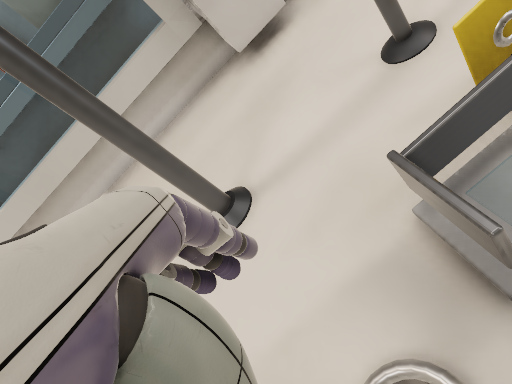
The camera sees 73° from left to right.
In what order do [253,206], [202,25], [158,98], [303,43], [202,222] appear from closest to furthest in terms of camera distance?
[202,222] → [253,206] → [303,43] → [202,25] → [158,98]

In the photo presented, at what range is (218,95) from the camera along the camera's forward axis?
1.907ft

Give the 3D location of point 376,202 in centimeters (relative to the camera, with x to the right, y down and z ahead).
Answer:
(8.9, 0.8, 25.8)

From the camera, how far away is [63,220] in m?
0.090

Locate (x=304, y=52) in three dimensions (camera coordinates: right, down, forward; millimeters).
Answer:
(64, -184, 460)

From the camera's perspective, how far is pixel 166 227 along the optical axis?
0.109 meters

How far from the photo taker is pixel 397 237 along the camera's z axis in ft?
0.760

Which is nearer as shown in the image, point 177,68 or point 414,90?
point 414,90

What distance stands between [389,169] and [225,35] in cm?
37.0

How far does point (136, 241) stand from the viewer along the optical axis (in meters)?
0.091

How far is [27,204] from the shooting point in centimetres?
62.7

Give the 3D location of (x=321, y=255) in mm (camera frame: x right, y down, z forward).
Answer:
(50, 48, 265)

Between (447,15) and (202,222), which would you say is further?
(447,15)

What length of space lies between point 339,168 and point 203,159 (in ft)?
0.783

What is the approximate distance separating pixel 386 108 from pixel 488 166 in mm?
116

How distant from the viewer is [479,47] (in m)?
0.212

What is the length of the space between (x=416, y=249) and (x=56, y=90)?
0.896 feet

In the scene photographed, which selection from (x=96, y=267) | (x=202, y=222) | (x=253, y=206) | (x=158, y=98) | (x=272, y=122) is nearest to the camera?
(x=96, y=267)

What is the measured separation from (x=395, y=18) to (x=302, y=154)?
0.144 meters

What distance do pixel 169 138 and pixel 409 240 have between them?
1.617 feet

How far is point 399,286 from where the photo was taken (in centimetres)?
21.3

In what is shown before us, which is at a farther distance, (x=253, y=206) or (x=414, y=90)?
(x=253, y=206)

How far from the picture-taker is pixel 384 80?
32.4 centimetres
